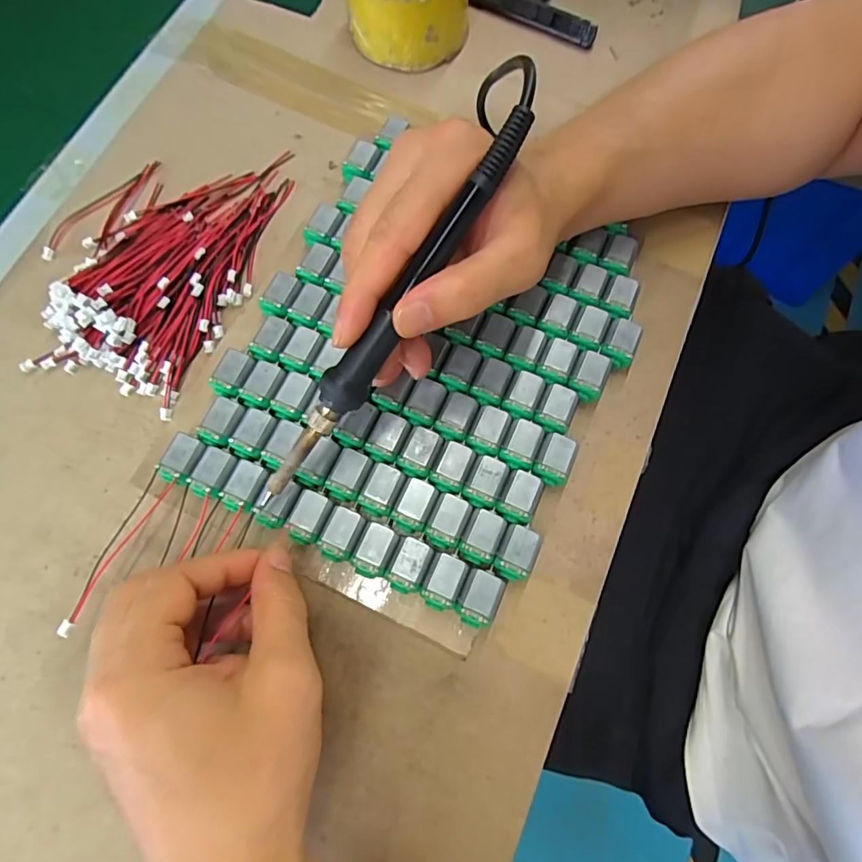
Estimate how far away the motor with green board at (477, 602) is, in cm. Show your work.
Edge pixels: (490, 572), (469, 625)
True size ≈ 2.9 cm
Size in the image = √((490 - 469)² + (625 - 572)²) = 57 px
Focal length ≈ 500 px
Distance = focal length · true size / size in the image = 500 · 2.9 / 57 = 25.4 cm
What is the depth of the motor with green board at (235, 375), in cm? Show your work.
Edge pixels: (243, 352), (218, 394)
True size ≈ 2.8 cm
Size in the image = √((243 - 218)² + (394 - 352)²) = 49 px
Distance = focal length · true size / size in the image = 500 · 2.8 / 49 = 28.6 cm
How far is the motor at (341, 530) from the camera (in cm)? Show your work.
Edge pixels: (353, 510), (329, 558)
True size ≈ 2.8 cm
Size in the image = √((353 - 329)² + (558 - 510)²) = 54 px
Distance = focal length · true size / size in the image = 500 · 2.8 / 54 = 25.9 cm
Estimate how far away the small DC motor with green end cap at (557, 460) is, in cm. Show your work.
Edge pixels: (566, 436), (546, 484)
True size ≈ 2.9 cm
Size in the image = √((566 - 546)² + (484 - 436)²) = 52 px
Distance = focal length · true size / size in the image = 500 · 2.9 / 52 = 27.9 cm
